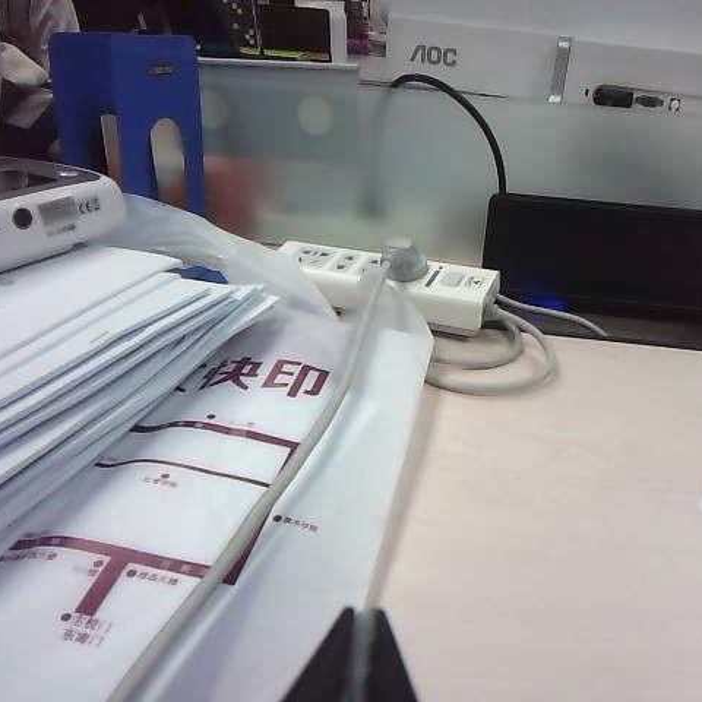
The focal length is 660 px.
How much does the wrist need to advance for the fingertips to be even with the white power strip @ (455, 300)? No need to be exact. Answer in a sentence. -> Counting only the direction the gripper points, the white power strip @ (455, 300) is ahead of the jaw tips by 405 millimetres.
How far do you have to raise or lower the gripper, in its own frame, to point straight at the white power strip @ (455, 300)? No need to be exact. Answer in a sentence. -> For the arm to point straight at the white power strip @ (455, 300), its up/down shift in the end effector's frame is 134 millimetres down.
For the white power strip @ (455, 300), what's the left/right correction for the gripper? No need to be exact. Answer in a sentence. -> The arm's lateral step to align the jaws with the white power strip @ (455, 300) is 27 millimetres right.
